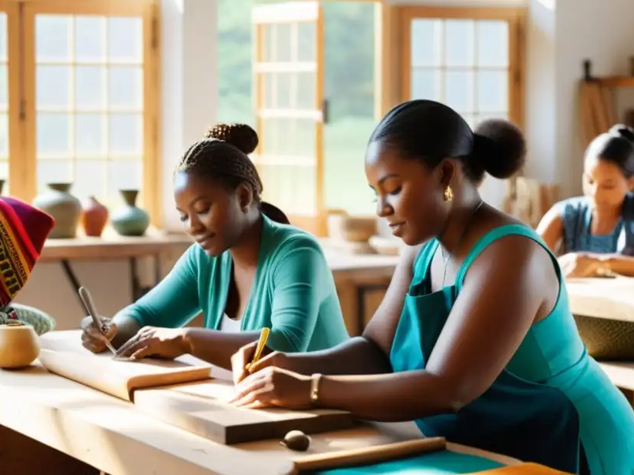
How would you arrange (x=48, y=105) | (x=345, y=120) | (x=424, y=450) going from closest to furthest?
(x=424, y=450) < (x=48, y=105) < (x=345, y=120)

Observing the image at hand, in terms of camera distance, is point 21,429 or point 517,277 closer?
point 517,277

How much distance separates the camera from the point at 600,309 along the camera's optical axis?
12.0ft

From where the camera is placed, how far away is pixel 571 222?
459 cm

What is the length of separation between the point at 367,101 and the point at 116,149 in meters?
10.1

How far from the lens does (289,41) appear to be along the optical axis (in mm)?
6493

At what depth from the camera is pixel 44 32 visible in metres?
5.99

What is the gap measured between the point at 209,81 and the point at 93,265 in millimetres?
1065

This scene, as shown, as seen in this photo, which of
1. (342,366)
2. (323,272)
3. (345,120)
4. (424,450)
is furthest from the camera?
(345,120)

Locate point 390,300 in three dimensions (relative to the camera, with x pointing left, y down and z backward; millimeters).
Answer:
(-140, 121, -2345)

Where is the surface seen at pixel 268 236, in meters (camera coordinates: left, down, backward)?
(0.11, 0.00, -2.76)

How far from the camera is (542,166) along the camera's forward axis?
6.97 metres

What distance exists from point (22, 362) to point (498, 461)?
4.00ft

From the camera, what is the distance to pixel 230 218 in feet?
8.69

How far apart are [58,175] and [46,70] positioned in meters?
0.52

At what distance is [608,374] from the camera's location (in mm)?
3614

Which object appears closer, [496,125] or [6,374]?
[496,125]

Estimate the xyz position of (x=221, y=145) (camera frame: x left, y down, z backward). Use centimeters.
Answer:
(21, -20, -268)

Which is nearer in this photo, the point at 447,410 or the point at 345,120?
the point at 447,410

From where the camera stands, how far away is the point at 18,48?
5925mm

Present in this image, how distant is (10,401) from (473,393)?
0.96 metres

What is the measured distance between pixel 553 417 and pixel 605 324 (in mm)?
1743

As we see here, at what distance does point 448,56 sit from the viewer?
6893mm
